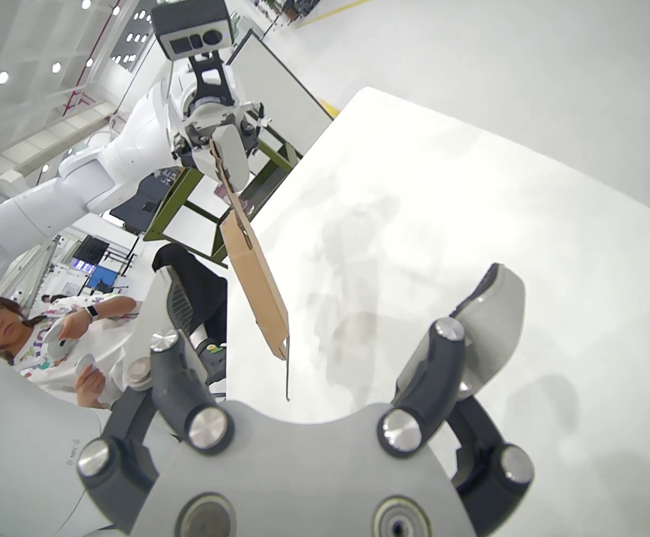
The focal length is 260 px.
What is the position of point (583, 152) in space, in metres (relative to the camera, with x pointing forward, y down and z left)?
(0.746, -0.365, -0.824)

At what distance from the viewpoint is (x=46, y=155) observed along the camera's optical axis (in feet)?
14.321

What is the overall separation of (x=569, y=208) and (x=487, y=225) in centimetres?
6.8

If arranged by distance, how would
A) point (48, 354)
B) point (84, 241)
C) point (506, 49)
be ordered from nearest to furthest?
point (48, 354), point (506, 49), point (84, 241)

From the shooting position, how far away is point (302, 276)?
46.6 cm

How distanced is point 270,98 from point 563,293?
172.8cm

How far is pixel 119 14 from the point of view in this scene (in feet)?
14.491

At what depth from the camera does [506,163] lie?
0.885 ft

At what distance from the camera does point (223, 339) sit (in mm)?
764

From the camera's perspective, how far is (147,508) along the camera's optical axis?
0.046 m

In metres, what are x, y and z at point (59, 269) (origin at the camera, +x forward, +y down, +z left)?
(4.135, 0.033, 4.762)

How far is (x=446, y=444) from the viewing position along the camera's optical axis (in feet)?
0.722

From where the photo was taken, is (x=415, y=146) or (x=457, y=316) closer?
(x=457, y=316)

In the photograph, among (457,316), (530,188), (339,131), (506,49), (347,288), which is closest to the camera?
(457,316)

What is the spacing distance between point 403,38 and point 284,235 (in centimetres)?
223.2

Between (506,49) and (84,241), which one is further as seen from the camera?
(84,241)

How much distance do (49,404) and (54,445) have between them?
74 mm

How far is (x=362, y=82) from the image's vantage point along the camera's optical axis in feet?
6.344

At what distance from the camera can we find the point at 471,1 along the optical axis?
1418 millimetres

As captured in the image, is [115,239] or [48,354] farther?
[115,239]

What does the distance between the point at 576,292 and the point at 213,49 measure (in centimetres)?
38.4

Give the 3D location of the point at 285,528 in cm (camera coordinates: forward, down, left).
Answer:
(4.6, 4.7, 0.7)

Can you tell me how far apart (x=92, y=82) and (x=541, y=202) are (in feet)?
27.089
